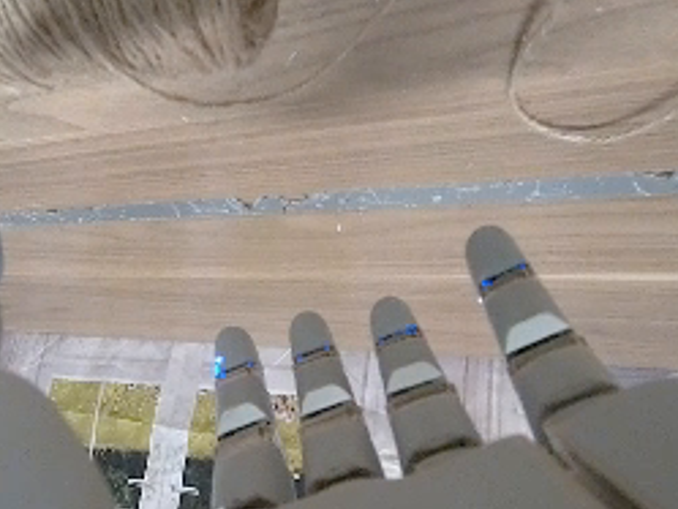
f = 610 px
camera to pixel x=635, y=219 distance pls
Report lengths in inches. Approximately 13 inches
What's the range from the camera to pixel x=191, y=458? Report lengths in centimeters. Approximately 58 centimeters
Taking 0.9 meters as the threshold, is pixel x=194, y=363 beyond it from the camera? Nope
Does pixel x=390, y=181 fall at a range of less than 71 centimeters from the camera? Yep
